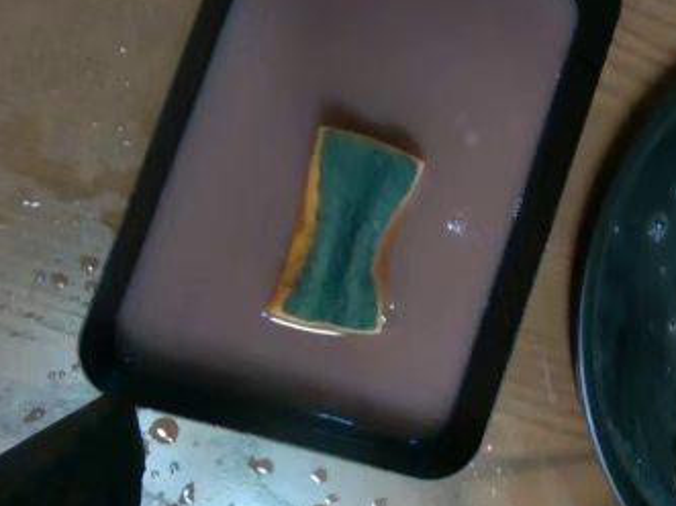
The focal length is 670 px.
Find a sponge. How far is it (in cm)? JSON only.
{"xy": [362, 176], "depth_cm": 32.2}
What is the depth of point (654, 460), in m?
0.372
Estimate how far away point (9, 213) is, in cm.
30.4
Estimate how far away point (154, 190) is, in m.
0.315
